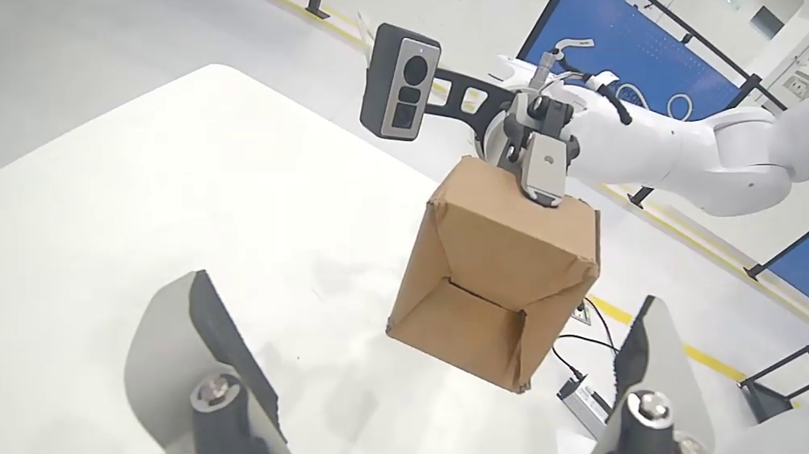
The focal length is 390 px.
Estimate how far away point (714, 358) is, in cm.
213.8
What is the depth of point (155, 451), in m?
0.247
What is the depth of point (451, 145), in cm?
233.4
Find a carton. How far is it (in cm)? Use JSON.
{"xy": [506, 276], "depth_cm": 17.5}
